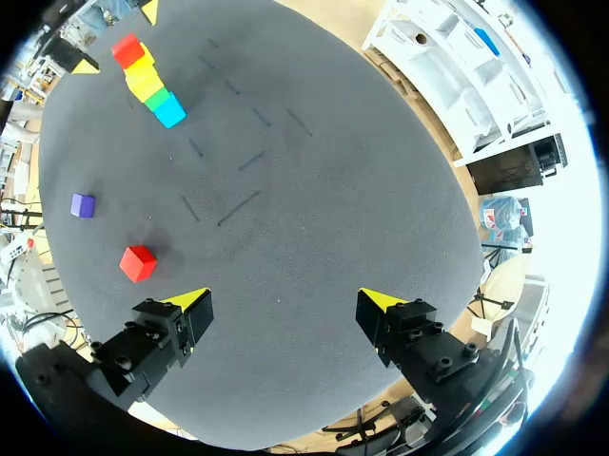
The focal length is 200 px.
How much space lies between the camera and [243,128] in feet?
0.692

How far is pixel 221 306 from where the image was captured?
0.204 meters

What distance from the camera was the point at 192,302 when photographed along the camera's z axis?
8.6 cm

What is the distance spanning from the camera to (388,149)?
0.748 feet

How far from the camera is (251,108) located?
212 millimetres

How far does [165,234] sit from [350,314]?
0.787 feet

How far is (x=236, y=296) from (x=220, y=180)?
0.129 metres

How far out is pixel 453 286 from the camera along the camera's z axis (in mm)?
238

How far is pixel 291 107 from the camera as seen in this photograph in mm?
217

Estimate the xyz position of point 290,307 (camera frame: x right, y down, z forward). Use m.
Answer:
(-0.002, 0.096, 0.212)

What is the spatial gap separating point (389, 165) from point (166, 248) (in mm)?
289

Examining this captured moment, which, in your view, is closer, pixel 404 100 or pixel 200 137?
pixel 200 137

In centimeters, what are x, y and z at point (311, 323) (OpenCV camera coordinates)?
(2.2, 11.9, 21.4)

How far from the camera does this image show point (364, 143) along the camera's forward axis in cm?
22.5

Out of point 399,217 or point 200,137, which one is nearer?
point 200,137

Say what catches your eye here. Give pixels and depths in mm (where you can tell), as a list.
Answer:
- purple cube (83,204)
- loose red cube (139,262): 165 mm

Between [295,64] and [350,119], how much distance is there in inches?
4.57
